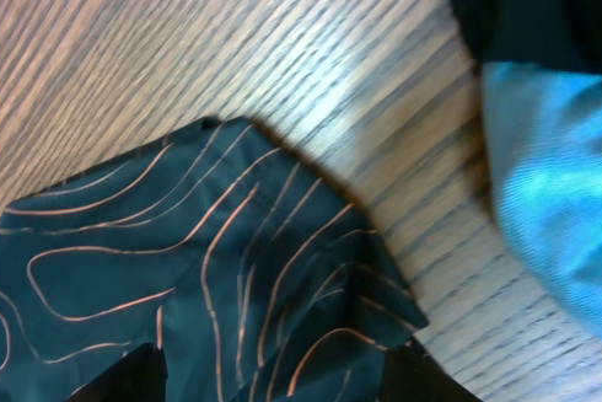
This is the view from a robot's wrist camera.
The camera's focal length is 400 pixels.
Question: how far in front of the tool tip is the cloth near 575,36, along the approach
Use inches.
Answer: 1.2 in

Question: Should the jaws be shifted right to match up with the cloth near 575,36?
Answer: yes

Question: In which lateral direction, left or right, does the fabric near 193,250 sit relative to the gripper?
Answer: left

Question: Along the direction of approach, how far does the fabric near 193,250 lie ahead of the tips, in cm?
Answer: 6.3 cm

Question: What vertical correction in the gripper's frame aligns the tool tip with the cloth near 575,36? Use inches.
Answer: up 2.8 in

